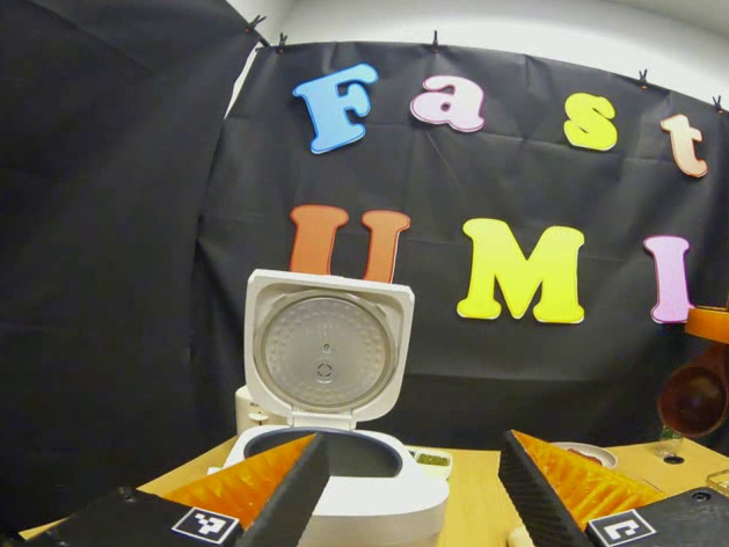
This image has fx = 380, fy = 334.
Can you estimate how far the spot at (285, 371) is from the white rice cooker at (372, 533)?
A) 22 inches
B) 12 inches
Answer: B
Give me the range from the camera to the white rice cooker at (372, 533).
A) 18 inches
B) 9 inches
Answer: B
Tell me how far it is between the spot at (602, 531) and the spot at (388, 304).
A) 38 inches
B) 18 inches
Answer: B
